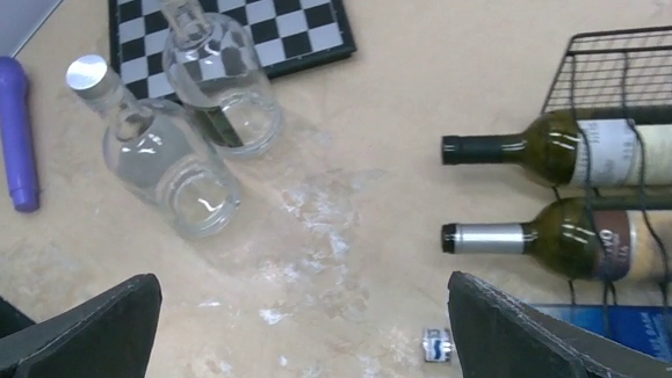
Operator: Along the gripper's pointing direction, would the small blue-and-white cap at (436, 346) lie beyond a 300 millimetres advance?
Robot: no
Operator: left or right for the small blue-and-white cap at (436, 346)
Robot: right
